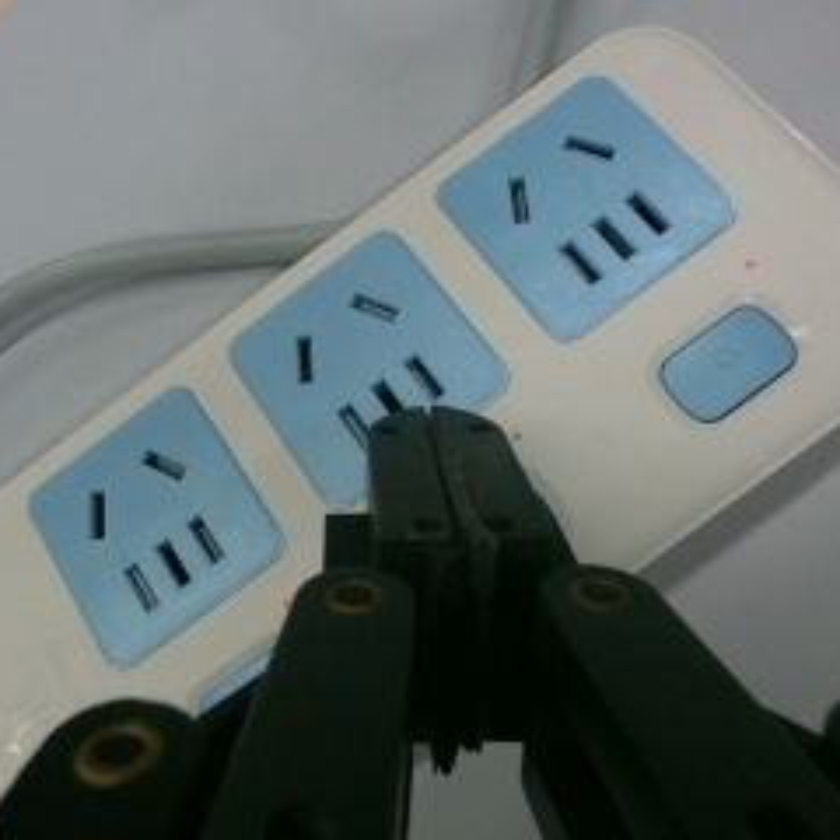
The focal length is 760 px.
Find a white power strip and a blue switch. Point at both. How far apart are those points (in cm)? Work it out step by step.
White power strip: pixel (449, 369), depth ≈ 11.6 cm
Blue switch: pixel (726, 362), depth ≈ 10.8 cm
Offset across the image ≈ 3.9 cm
Depth offset = 11.6 − 10.8 = 0.8 cm
Total distance = √(offset across the image² + depth offset²) = √(3.9² + 0.8²) = 4.0 cm
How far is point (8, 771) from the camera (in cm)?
11.7
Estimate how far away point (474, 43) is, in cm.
16.3
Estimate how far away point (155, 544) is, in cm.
12.0
